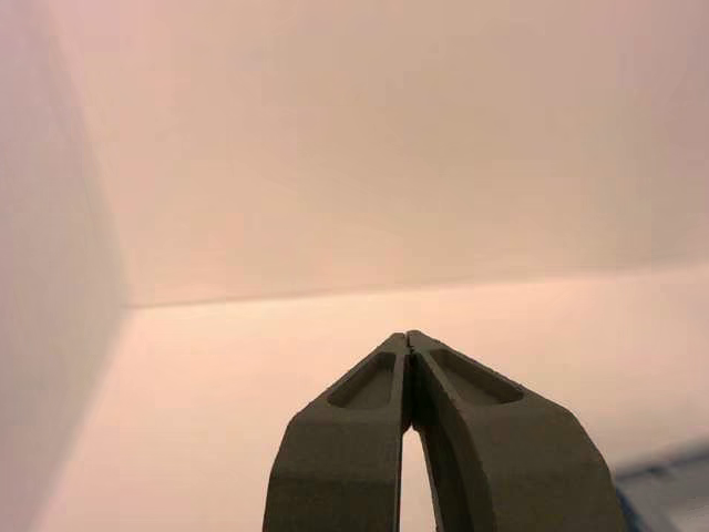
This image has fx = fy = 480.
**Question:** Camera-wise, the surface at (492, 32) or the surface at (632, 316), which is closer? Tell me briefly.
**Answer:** Should be the surface at (492, 32).

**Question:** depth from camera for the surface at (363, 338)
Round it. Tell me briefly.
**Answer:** About 0.64 m from the camera.

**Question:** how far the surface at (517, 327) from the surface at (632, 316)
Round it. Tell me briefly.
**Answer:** About 0.17 m, straight-line.

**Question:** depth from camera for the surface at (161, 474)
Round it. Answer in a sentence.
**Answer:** It's roughly 0.50 m from the lens.

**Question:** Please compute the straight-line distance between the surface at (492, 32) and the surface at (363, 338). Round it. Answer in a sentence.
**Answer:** They're about 0.41 m apart.

